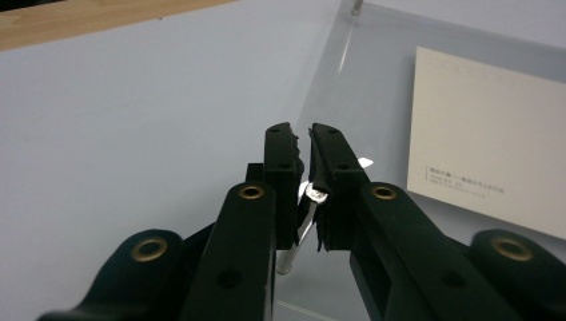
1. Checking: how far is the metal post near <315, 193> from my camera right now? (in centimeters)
Estimated at 9.0cm.
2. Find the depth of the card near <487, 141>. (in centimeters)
About 18.8cm from the camera.
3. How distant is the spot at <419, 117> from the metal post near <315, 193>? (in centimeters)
Looks like 14.1cm.
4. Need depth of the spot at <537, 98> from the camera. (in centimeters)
Maybe 21.3cm.
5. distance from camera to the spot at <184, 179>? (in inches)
It's roughly 6.4in from the lens.
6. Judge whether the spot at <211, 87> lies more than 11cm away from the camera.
Yep.
